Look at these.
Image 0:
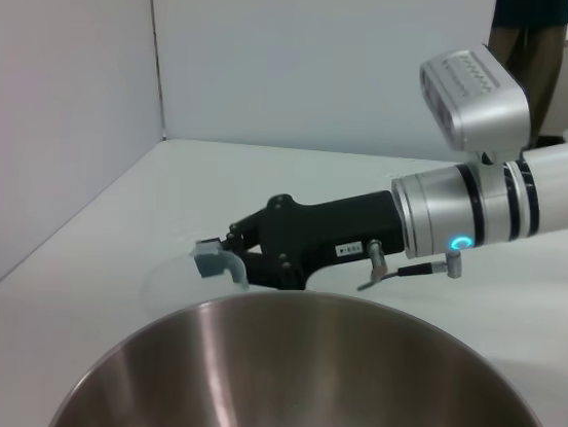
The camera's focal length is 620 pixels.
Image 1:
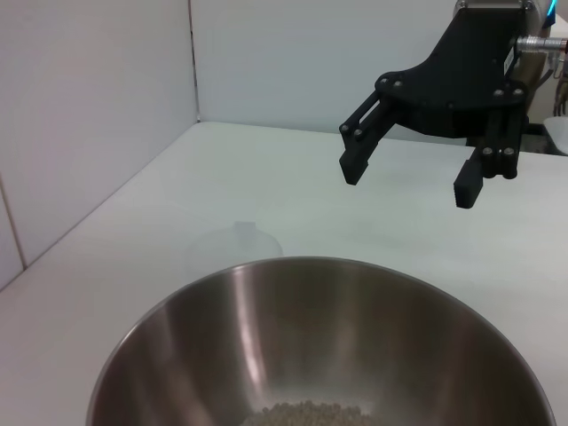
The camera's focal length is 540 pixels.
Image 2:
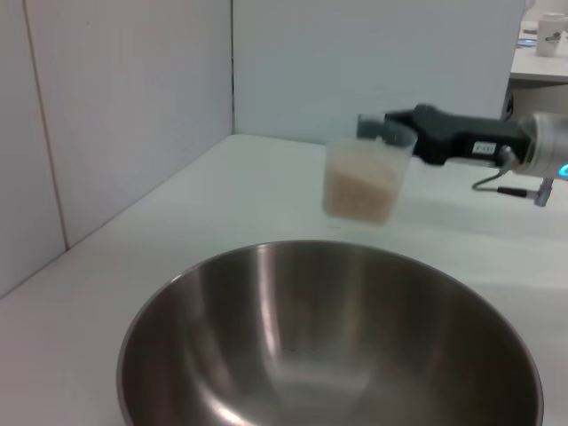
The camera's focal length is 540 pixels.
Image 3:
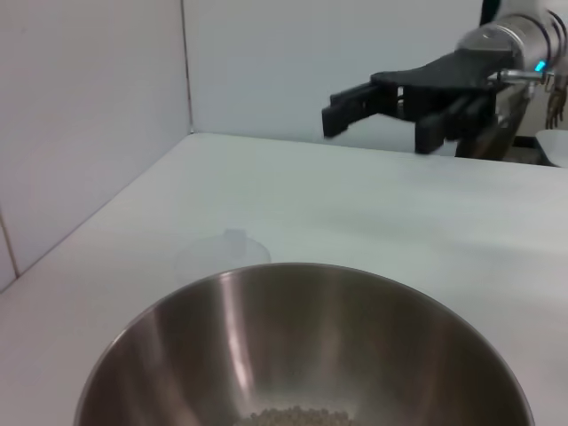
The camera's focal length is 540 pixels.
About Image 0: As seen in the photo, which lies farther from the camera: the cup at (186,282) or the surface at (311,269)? cup at (186,282)
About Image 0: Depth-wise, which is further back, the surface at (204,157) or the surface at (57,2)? surface at (204,157)
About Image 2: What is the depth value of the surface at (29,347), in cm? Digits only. 42.6
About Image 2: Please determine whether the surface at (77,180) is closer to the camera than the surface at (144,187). yes
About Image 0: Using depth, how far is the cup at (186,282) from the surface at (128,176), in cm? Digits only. 24.4
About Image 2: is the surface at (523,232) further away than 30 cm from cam yes
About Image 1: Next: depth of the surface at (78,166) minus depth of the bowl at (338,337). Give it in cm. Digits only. 19.2
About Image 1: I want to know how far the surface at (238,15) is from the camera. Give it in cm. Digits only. 74.8
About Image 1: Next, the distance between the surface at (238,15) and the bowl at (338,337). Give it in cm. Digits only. 53.0
